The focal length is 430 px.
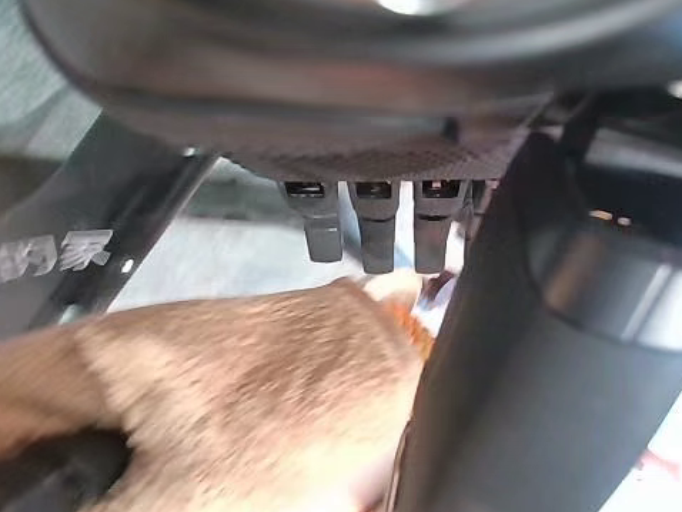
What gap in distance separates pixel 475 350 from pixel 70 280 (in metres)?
0.33

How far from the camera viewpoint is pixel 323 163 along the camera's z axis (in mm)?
82

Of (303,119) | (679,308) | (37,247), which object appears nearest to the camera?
(679,308)

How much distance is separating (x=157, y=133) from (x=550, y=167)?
0.06 meters

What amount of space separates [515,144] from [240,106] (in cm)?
4.2

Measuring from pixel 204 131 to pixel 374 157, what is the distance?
2.7cm

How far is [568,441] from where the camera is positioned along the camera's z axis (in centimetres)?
5.7

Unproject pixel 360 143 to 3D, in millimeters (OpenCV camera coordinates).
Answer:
(3, -18, 72)

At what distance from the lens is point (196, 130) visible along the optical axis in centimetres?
7.3

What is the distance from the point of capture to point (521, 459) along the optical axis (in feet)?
0.20

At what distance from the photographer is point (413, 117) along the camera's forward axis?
62 millimetres

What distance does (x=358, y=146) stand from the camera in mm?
73

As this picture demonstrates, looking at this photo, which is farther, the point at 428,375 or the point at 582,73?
the point at 428,375

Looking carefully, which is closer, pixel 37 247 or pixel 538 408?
pixel 538 408

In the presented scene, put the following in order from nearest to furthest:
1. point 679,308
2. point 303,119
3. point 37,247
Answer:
point 679,308, point 303,119, point 37,247

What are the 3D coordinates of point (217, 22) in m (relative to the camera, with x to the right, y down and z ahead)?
(-0.014, -0.026, 0.053)

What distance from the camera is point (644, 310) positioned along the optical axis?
46 mm

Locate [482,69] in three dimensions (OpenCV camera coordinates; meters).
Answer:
(0.017, -0.022, 0.052)

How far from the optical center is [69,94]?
0.863 ft

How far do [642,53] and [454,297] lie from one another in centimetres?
4.0

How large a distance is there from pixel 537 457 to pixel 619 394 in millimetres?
17

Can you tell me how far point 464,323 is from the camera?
6.4 cm

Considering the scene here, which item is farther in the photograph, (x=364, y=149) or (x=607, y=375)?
(x=364, y=149)
